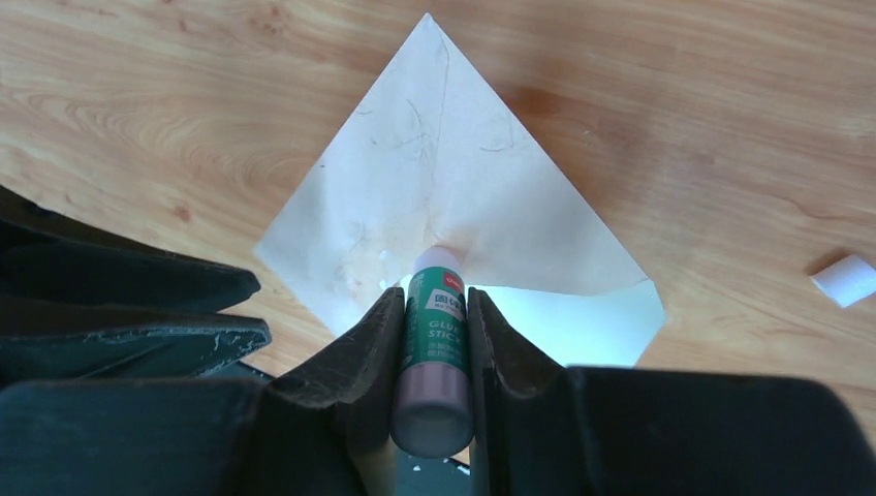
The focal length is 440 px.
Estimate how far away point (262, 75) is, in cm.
30.3
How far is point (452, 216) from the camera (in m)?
0.161
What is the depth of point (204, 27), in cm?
30.7
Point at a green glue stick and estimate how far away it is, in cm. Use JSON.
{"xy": [436, 319], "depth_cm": 12.0}
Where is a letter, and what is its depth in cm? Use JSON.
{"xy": [577, 326], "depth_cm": 17.9}
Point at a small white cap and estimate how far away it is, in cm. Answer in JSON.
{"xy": [841, 280], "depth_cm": 22.5}
